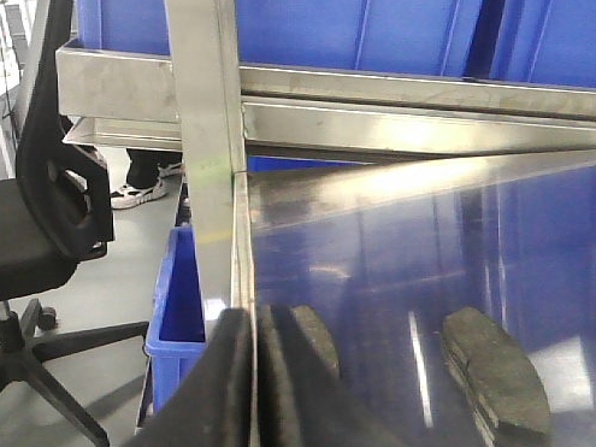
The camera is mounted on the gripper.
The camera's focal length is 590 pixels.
[request] Could you check if the spot at (170, 6) is closer to the camera than 1000 mm?
A. No
B. Yes
[reply] B
[request] How far from the camera would you say the spot at (329, 190) is?
A. 559 mm
B. 261 mm
[reply] A
[request] What's the range from the camera to the spot at (128, 140)?
A. 308 mm
B. 1320 mm
C. 149 mm
D. 638 mm
[reply] D
[request] The spot at (294, 13) is how far from the camera?
A. 641 mm
B. 2109 mm
C. 1163 mm
[reply] A
[request] How far are the spot at (301, 216) and the spot at (294, 13) from each other?
A. 66 mm
B. 254 mm
C. 130 mm
[reply] B
